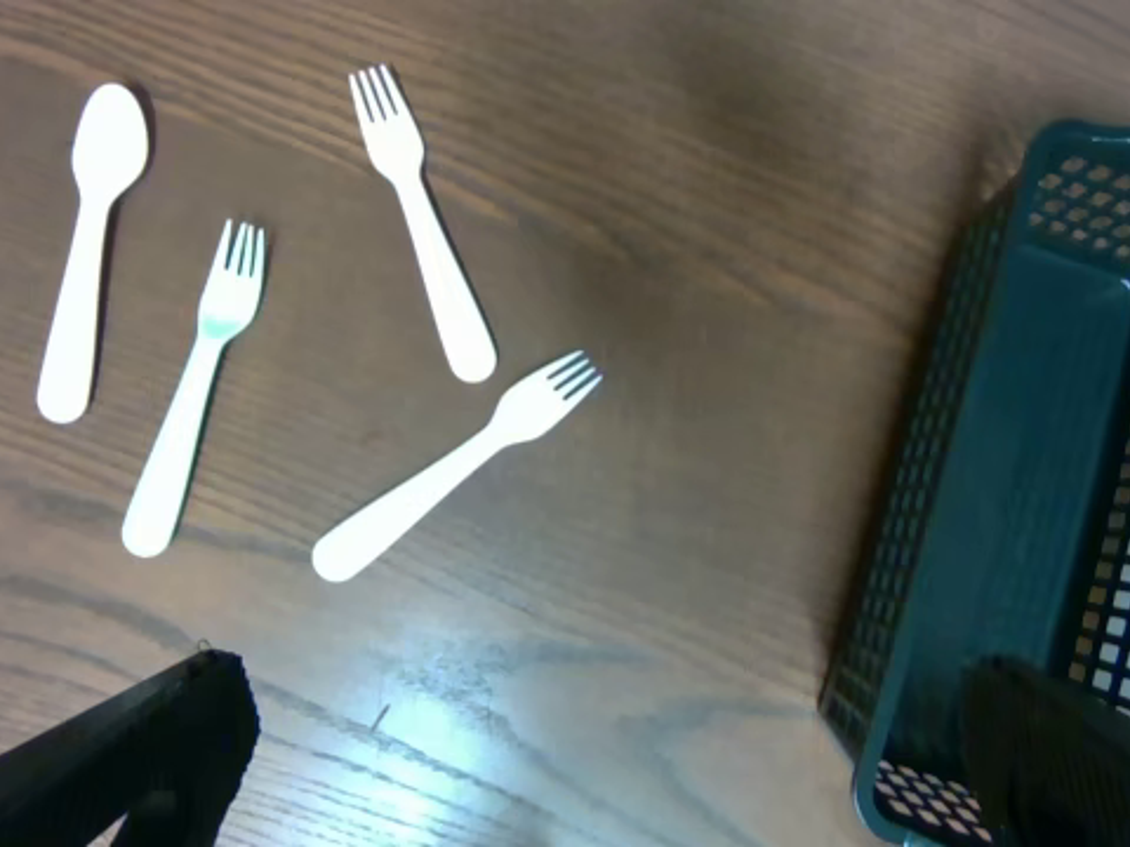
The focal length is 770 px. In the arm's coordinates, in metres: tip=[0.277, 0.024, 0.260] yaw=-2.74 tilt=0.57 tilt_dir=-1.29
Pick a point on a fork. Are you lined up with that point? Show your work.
Fork: at (537, 401)
Where the gripper would land: (552, 558)
Offset right in the image ≈ -0.009 m
Offset up in the image ≈ 0.074 m
Image right, in the arm's axes = (cos(yaw), sin(yaw)) = (cos(-2.74), sin(-2.74)) = (-0.920, -0.391)
Image up, in the arm's axes = (-sin(yaw), cos(yaw)) = (0.391, -0.920)
Move = offset right × image right + offset up × image up = -0.009 × (-0.920, -0.391) + 0.074 × (0.391, -0.920) = (0.037, -0.065) m
Target = tip + move = (0.277, 0.024) + (0.037, -0.065) = (0.314, -0.041) m
Distance to move = √(0.037² + (-0.065)²) = 0.075 m
Lined up (within 0.02 m)? 0.075 ≥ 0.02, so no
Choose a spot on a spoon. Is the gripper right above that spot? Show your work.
Spoon: at (109, 156)
Where the gripper would land: (552, 558)
Offset right in the image ≈ -0.216 m
Offset up in the image ≈ 0.190 m
Image right, in the arm's axes = (cos(yaw), sin(yaw)) = (cos(-2.74), sin(-2.74)) = (-0.920, -0.391)
Image up, in the arm's axes = (-sin(yaw), cos(yaw)) = (0.391, -0.920)
Move = offset right × image right + offset up × image up = -0.216 × (-0.920, -0.391) + 0.190 × (0.391, -0.920) = (0.273, -0.090) m
Target = tip + move = (0.277, 0.024) + (0.273, -0.090) = (0.550, -0.066) m
Distance to move = √(0.273² + (-0.090)²) = 0.287 m
Lined up (within 0.02 m)? 0.287 ≥ 0.02, so no
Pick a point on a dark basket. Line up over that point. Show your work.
Dark basket: at (1081, 495)
Where the gripper would land: (552, 558)
Offset right in the image ≈ 0.264 m
Offset up in the image ≈ 0.031 m
Image right, in the arm's axes = (cos(yaw), sin(yaw)) = (cos(-2.74), sin(-2.74)) = (-0.920, -0.391)
Image up, in the arm's axes = (-sin(yaw), cos(yaw)) = (0.391, -0.920)
Move = offset right × image right + offset up × image up = 0.264 × (-0.920, -0.391) + 0.031 × (0.391, -0.920) = (-0.231, -0.132) m
Target = tip + move = (0.277, 0.024) + (-0.231, -0.132) = (0.046, -0.108) m
Distance to move = √((-0.231)² + (-0.132)²) = 0.266 m
Lined up already (within 0.02 m)? 0.266 ≥ 0.02, so no
